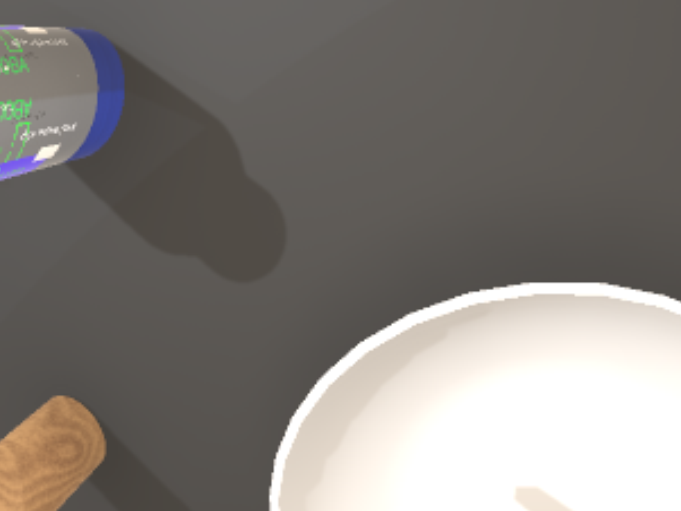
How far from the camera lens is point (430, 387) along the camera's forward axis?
7.18 inches

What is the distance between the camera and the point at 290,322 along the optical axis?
7.98 inches

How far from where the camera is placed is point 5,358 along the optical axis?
25.0 centimetres

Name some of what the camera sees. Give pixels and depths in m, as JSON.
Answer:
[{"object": "bowl", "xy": [550, 498], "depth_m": 0.188}, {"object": "cylinder", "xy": [19, 484], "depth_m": 0.193}]

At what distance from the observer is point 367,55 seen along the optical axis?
0.570 feet

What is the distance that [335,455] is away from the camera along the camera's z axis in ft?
0.614

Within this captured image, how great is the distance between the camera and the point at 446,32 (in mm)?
166
